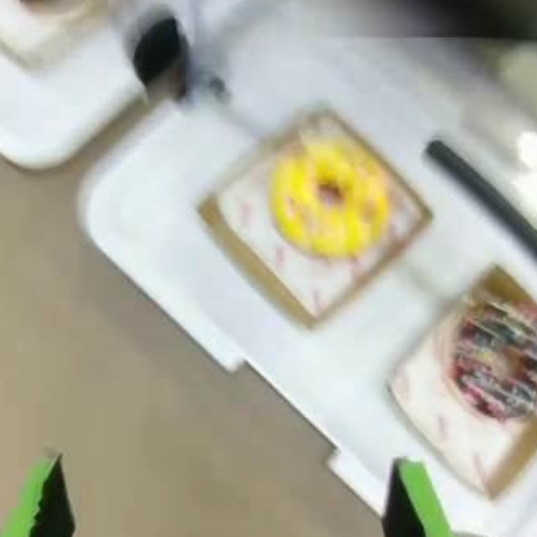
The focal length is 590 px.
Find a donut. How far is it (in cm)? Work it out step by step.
Pixel: (330, 188)
Edge pixels: (272, 198), (387, 198)
Apparent size = 387 − 272 = 115 px
Physical size ≈ 9.1 cm
Distance = focal length × physical size ÷ apparent size = 590 × 9.1 ÷ 115 = 46.7 cm
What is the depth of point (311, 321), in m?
0.448
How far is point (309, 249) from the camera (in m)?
0.458
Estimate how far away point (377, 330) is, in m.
0.449
